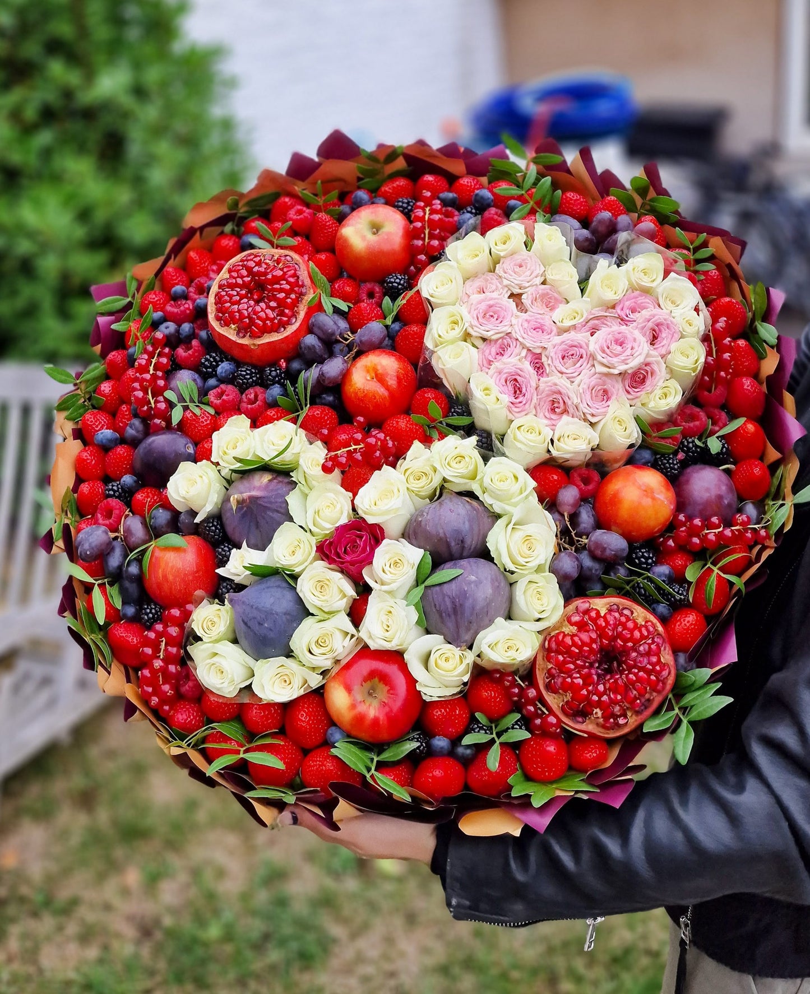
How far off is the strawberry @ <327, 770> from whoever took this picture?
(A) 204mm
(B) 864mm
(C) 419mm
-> B
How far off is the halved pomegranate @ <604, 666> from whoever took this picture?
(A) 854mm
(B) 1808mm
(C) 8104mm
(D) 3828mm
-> A
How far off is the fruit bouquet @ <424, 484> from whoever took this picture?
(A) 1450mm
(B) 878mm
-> B
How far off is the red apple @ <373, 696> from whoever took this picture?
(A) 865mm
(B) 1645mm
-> A
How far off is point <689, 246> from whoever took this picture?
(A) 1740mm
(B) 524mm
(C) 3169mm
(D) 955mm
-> D
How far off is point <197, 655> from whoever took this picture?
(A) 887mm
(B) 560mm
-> A
